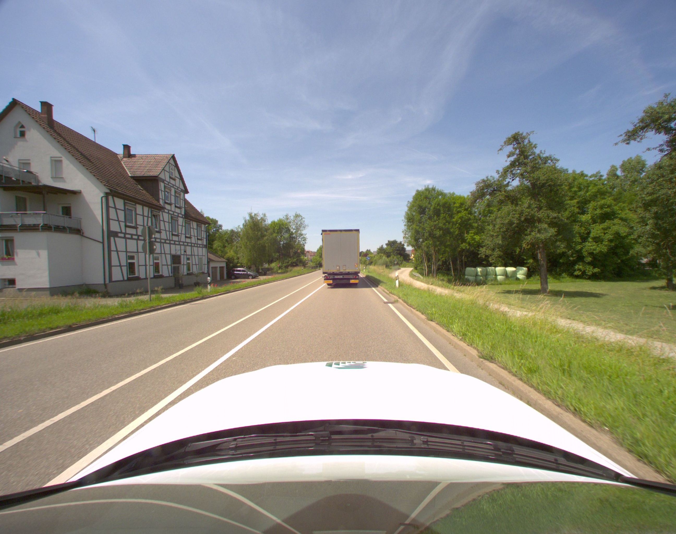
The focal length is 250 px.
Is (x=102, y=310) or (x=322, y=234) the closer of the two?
(x=102, y=310)

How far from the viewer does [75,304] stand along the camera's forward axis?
871cm

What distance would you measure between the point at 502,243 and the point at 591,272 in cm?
2548

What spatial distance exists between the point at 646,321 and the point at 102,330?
20077 mm

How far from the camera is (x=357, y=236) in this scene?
16.3 metres

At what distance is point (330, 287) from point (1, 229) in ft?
70.8

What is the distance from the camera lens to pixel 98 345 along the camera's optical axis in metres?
5.18

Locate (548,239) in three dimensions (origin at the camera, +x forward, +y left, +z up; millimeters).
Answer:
(24745, -20153, 2528)

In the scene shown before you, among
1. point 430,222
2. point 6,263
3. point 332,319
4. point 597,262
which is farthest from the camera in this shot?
point 597,262

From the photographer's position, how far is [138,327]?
22.3 feet

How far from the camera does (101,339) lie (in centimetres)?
565

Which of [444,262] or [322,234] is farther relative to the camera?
[444,262]

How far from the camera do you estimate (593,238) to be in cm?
3695

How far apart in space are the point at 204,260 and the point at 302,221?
4252 centimetres

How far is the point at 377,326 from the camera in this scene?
6376 mm

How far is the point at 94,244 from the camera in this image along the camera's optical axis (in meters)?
19.0

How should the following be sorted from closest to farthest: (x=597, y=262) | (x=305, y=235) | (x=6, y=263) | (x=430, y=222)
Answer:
(x=6, y=263) → (x=430, y=222) → (x=597, y=262) → (x=305, y=235)

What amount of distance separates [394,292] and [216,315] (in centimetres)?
755

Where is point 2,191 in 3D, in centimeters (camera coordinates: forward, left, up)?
(1645, 2215, 476)

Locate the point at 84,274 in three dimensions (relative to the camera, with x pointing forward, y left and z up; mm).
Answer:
(18954, 19327, -648)

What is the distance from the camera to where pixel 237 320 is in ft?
24.1

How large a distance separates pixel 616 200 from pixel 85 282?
235ft

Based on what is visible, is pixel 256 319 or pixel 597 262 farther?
pixel 597 262
